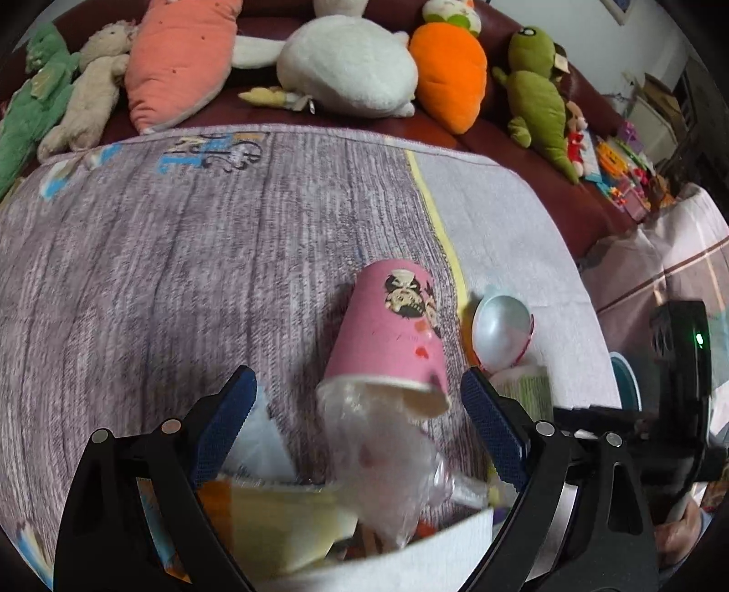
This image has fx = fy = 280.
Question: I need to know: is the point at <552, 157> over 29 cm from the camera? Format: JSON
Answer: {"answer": true}

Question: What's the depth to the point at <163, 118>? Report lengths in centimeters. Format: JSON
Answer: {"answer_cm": 34.8}

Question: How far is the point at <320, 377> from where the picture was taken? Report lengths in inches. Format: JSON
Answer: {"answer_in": 7.0}

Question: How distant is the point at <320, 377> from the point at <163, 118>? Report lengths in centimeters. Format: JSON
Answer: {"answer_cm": 53.9}

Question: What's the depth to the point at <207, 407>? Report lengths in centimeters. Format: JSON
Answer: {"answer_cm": 7.6}

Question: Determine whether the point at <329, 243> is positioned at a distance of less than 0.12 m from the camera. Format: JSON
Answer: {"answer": false}

